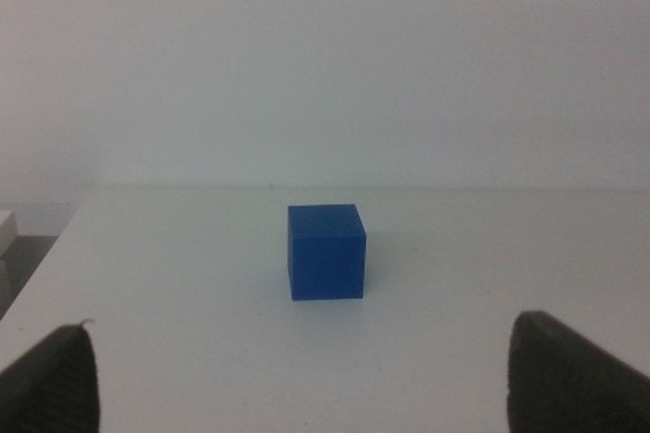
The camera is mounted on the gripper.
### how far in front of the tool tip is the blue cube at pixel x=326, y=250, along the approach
30.1 centimeters along the approach axis.

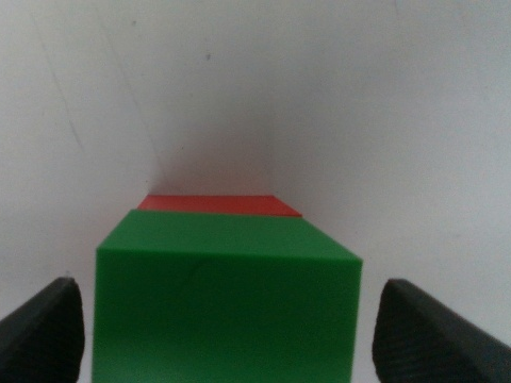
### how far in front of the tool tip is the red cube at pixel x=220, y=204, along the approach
5.4 centimeters along the approach axis.

